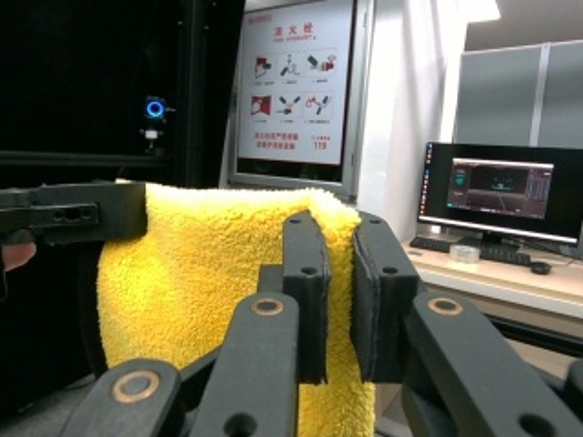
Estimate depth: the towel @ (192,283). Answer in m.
about 0.15 m
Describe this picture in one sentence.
A dark gripper holds a fuzzy yellow cloth, with another black tool at the cloth's left corner and a desk with a computer in the background.
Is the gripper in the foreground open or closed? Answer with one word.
Closed
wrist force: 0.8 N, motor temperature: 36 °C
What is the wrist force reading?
0.8 N
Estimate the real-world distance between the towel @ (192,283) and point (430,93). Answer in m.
about 1.78 m
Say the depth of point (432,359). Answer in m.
about 0.06 m
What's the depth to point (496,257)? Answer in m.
about 1.46 m
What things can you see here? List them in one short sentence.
I can see a yellow cloth, dark gripper jaws, a fire hydrant sign, a monitor, a keyboard, a mouse and a desk.
